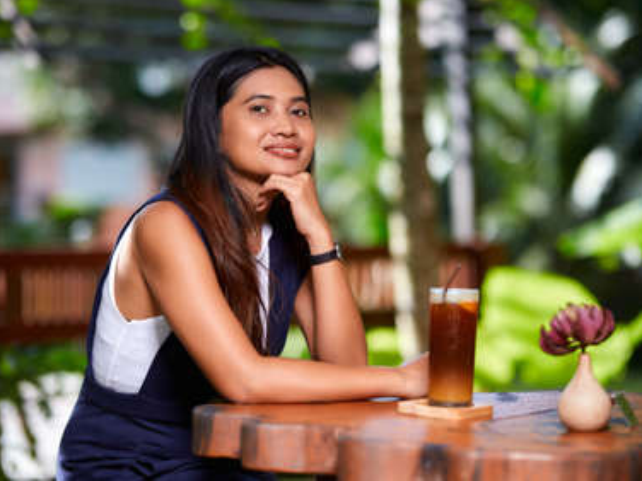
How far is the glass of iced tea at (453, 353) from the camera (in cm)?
196.4
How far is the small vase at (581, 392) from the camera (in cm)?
183.6
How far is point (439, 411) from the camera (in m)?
1.938
